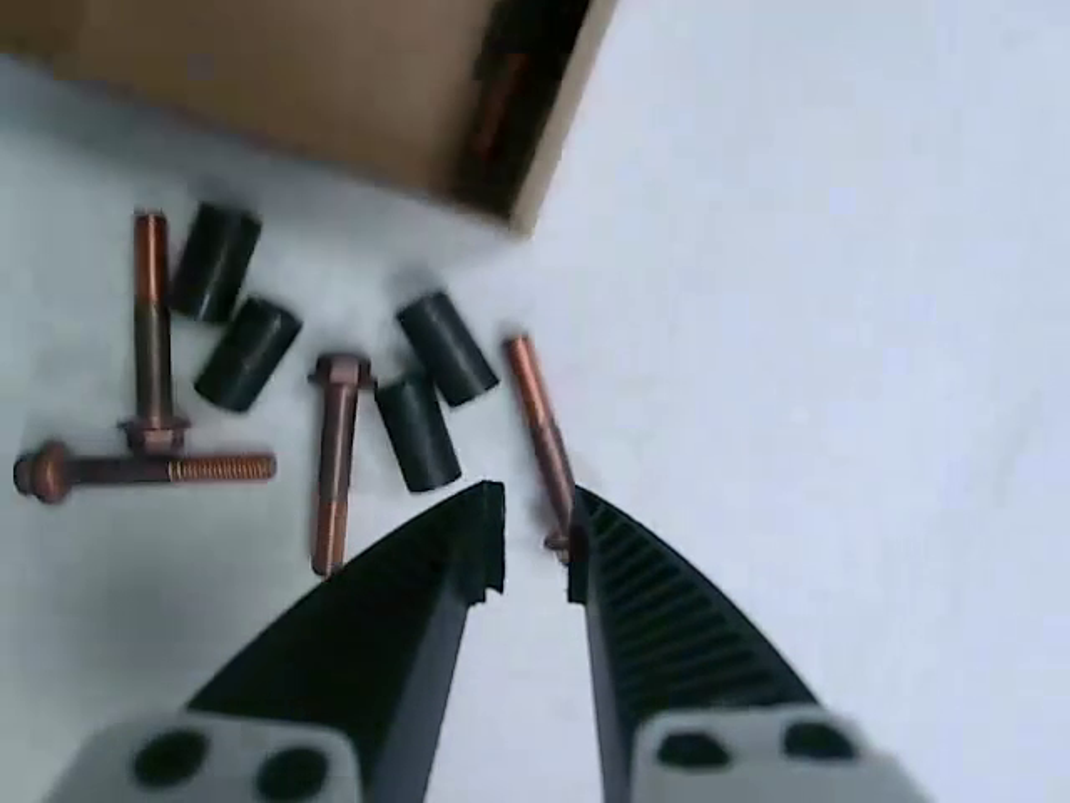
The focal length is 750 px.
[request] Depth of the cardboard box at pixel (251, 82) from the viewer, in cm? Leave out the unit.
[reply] 21.7
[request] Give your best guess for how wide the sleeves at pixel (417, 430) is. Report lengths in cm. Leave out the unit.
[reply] 1.7
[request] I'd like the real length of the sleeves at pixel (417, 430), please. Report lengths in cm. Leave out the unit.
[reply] 3.5
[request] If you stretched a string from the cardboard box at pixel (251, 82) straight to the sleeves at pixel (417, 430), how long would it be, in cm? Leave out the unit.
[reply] 11.0
